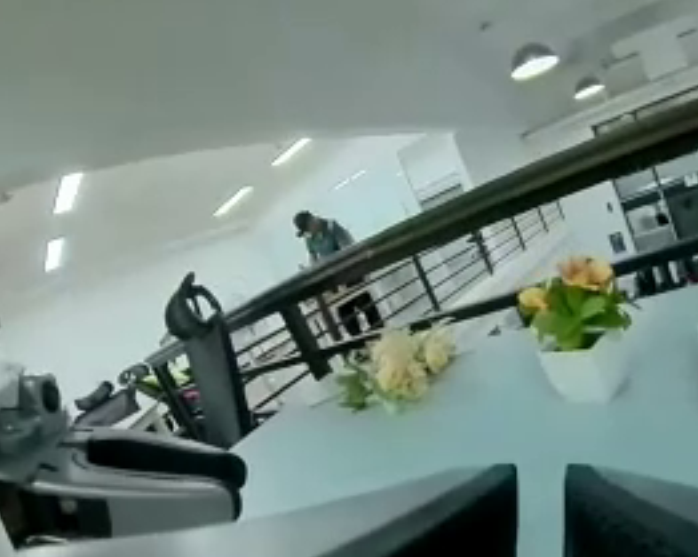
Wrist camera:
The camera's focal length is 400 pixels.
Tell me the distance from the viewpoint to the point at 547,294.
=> 0.34 m
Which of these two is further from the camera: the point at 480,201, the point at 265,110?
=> The point at 265,110
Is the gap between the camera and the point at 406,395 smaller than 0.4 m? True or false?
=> False
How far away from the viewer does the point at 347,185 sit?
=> 6.31 m
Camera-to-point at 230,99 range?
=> 3.42 m
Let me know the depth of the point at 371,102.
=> 4.31 m
